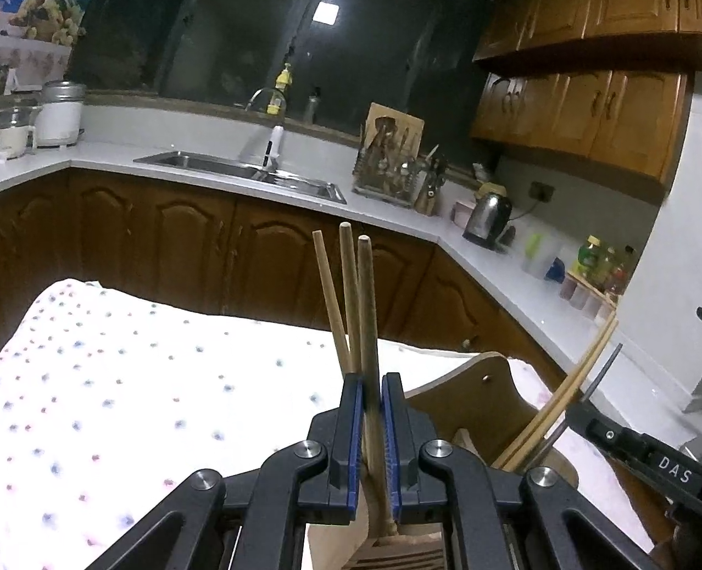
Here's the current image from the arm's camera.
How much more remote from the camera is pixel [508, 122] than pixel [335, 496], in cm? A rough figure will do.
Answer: 128
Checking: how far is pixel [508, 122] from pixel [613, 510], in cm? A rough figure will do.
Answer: 157
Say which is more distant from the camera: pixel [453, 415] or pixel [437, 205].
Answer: pixel [437, 205]
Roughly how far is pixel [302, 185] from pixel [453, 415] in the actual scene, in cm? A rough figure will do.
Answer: 128
